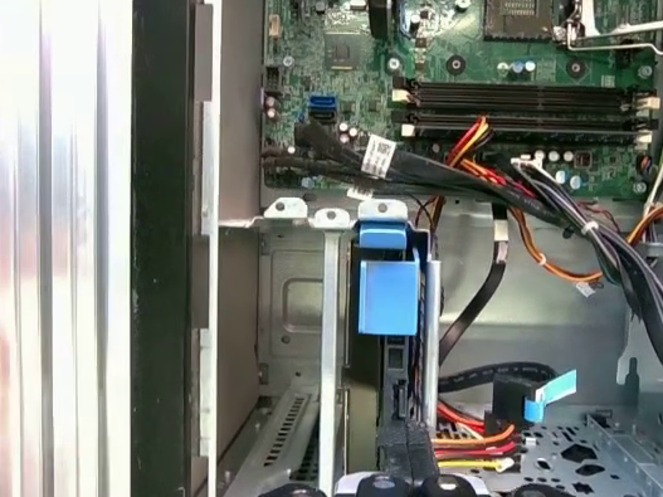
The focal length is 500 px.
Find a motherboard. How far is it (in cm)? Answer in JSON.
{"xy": [404, 37], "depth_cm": 30.9}
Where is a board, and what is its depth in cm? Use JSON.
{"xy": [322, 52], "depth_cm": 31.2}
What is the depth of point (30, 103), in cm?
33.2
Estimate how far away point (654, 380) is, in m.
0.275
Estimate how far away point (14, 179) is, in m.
0.335
